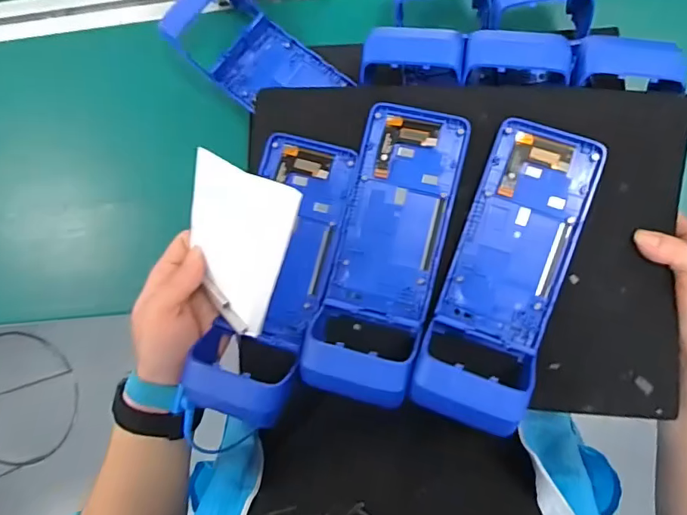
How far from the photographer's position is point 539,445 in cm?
41.9

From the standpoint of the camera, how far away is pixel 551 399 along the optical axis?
0.356 meters

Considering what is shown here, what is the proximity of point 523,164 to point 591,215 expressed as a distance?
6.9 cm

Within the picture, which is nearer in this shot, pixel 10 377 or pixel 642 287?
pixel 642 287

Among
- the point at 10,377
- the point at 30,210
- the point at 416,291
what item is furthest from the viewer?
the point at 10,377

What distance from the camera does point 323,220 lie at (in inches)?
15.81

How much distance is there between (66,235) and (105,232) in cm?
7.8

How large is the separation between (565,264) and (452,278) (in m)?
0.085

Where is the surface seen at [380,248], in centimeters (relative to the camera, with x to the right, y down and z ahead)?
(3.1, -0.8, 38.8)

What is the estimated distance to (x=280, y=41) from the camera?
0.476 metres

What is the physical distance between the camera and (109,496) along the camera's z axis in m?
0.418

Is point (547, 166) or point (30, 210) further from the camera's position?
point (30, 210)

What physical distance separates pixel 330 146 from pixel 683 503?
1.373 ft

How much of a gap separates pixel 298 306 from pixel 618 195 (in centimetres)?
27.1

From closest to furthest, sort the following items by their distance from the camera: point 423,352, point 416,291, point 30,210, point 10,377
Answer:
point 423,352 → point 416,291 → point 30,210 → point 10,377

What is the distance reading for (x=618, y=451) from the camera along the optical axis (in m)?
0.567

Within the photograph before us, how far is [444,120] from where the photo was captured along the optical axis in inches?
14.80

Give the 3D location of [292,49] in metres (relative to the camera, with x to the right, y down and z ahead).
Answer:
(-0.048, -0.201, 0.475)

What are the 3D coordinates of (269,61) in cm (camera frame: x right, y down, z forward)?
(-7.1, -19.1, 47.9)

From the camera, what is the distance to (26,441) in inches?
64.05

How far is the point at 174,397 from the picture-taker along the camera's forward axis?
0.406 meters

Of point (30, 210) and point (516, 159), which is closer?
point (516, 159)

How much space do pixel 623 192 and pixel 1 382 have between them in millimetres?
1720
